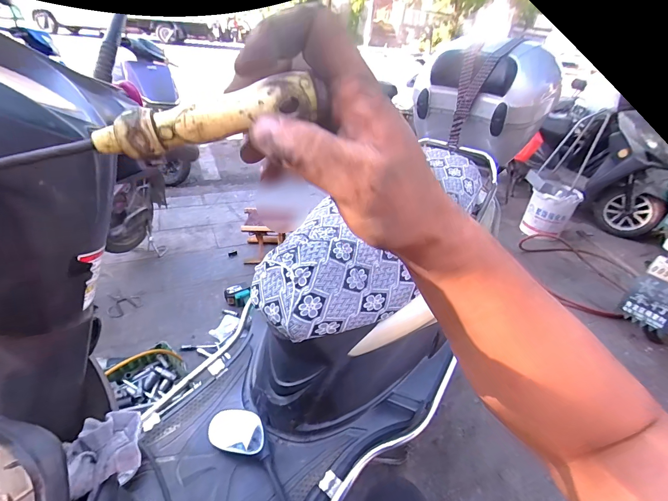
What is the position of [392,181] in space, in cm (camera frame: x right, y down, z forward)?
(2.7, -3.2, 15.5)

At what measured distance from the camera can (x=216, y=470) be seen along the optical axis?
691mm

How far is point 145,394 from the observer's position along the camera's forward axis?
1104 millimetres

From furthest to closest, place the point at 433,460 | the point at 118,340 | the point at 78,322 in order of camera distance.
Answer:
the point at 118,340 → the point at 433,460 → the point at 78,322

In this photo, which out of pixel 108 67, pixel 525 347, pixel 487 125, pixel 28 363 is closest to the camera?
pixel 525 347

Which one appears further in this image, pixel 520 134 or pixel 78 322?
pixel 520 134

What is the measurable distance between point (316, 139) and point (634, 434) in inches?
11.55

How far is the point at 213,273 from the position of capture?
68.58 inches

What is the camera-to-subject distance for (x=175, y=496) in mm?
657

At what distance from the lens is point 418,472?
40.08 inches

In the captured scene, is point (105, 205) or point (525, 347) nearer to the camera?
point (525, 347)

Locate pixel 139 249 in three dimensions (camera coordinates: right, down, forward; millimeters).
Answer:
(-1076, -4, 1824)

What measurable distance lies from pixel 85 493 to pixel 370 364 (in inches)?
21.80

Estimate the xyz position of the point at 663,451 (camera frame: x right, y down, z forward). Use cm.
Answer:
(22.2, 13.5, 22.2)

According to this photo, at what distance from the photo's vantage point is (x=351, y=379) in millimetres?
750

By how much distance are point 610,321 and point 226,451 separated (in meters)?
1.996

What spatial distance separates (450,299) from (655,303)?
2.036 m

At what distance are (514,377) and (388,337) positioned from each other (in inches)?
18.80

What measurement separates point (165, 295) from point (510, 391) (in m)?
1.645

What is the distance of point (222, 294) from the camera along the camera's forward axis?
5.218 ft

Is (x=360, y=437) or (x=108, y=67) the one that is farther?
(x=360, y=437)

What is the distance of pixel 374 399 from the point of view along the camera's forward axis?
2.483 feet

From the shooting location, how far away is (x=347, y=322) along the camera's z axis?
2.046 ft
